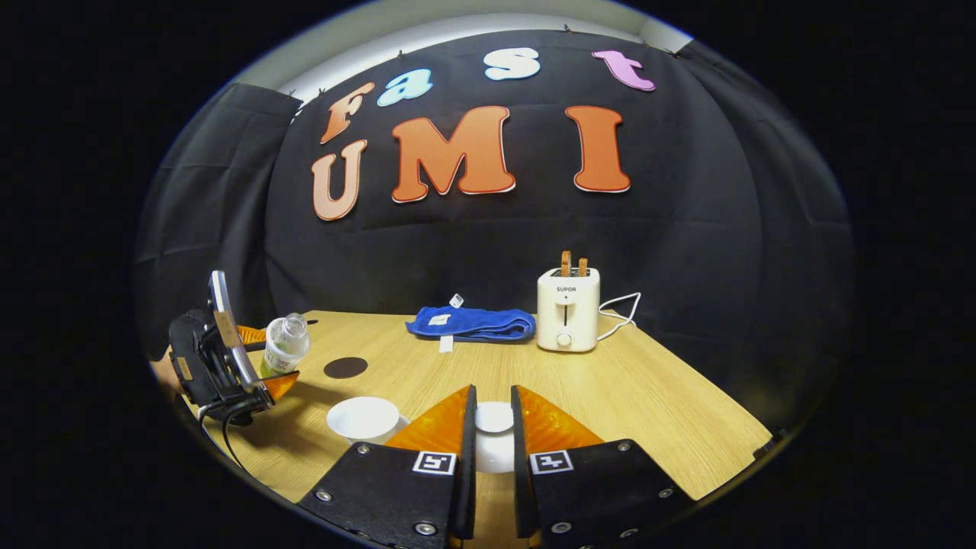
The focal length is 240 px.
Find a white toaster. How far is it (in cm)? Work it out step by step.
Pixel: (567, 309)
Endpoints: (537, 308), (597, 310)
Size in pixels = sqrt((597 - 537)^2 + (310 - 308)^2) = 60 px
Real size: about 11.2 cm
Depth = focal length * real size / size in pixels = 240 * 11.2 / 60 = 44.8 cm
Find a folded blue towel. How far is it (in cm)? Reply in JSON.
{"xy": [470, 322], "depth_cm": 58.1}
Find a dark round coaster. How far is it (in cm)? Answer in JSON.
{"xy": [346, 367], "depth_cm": 39.4}
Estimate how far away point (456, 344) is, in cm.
52.9
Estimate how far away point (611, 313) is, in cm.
59.5
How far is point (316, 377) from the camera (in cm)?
34.1
